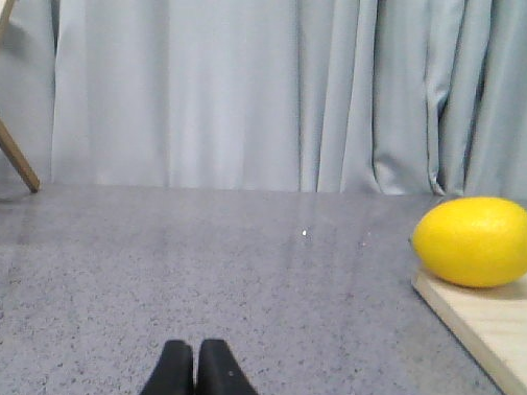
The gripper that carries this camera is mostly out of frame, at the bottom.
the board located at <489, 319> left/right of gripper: right
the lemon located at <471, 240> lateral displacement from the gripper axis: 7.8 inches right
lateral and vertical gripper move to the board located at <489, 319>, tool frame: 7.9 inches right and 4.2 inches down
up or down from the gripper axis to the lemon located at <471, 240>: down
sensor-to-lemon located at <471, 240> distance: 14.5 inches
